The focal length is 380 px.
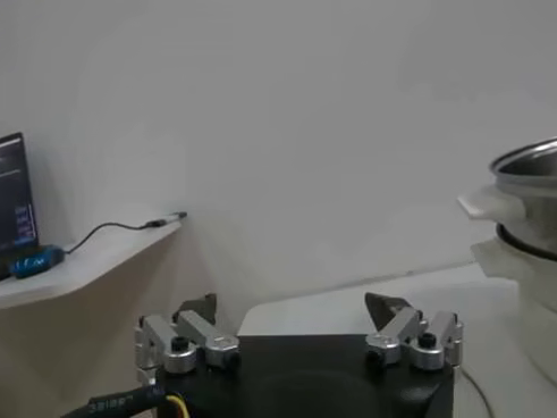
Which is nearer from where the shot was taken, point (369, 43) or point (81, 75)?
point (369, 43)

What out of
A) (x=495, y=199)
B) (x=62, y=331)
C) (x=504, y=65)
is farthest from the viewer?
(x=62, y=331)

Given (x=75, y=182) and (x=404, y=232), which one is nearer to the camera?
(x=404, y=232)

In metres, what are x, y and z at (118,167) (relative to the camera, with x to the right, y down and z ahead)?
(-0.328, -0.085, 0.758)

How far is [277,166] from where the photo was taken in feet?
2.328

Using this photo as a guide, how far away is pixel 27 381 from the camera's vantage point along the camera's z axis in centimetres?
87.3

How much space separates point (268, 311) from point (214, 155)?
1.036ft

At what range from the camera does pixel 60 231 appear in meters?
0.801

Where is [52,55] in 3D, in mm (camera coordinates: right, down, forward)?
(-454, -308, 739)

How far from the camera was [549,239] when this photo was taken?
0.315 metres

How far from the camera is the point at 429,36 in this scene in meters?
0.633

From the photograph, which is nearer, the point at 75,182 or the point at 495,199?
the point at 495,199

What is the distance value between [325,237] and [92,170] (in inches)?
19.58

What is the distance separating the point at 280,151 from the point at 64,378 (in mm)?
736

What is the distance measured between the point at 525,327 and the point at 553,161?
0.665ft

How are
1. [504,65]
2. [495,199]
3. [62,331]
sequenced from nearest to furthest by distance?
[495,199]
[504,65]
[62,331]

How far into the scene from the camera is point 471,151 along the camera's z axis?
65.8cm

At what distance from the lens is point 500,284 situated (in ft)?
1.921

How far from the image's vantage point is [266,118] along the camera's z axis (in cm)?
69.8

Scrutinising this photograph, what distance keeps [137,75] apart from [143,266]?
0.385 metres

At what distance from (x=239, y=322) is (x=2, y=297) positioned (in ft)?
1.429

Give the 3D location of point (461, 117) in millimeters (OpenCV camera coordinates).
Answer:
(313, -156, 650)

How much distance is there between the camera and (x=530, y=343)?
387mm
